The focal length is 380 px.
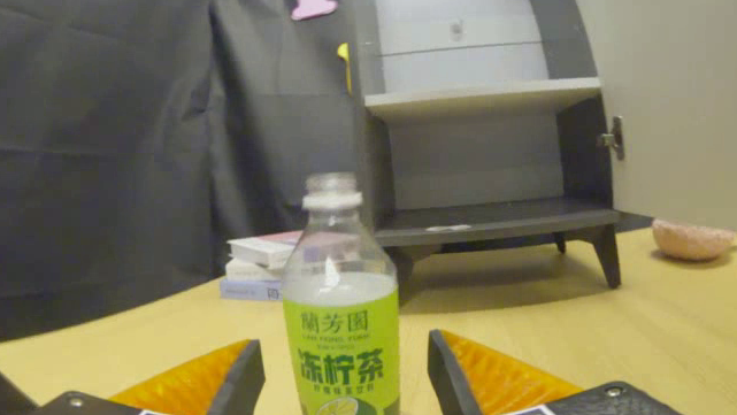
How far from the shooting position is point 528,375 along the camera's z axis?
0.114 m

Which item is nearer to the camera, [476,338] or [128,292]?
[476,338]

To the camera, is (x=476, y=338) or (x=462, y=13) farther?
(x=462, y=13)

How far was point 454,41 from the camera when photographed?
0.733 meters

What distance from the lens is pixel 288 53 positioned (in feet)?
3.740

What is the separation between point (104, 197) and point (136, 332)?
0.567 metres

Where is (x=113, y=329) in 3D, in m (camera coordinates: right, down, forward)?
(-0.381, 0.236, 0.443)

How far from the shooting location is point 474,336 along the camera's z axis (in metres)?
0.439

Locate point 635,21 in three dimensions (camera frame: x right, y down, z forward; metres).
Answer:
(0.316, -0.218, 0.286)

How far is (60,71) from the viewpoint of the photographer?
0.651 meters

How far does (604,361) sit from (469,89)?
1.394 feet

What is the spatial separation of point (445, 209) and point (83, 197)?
2.917 ft

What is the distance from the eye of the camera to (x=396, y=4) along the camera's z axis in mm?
745

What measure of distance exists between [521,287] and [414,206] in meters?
0.314

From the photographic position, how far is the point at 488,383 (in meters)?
0.117

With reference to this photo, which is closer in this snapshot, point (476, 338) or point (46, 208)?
point (476, 338)

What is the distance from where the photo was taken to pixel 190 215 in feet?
3.542
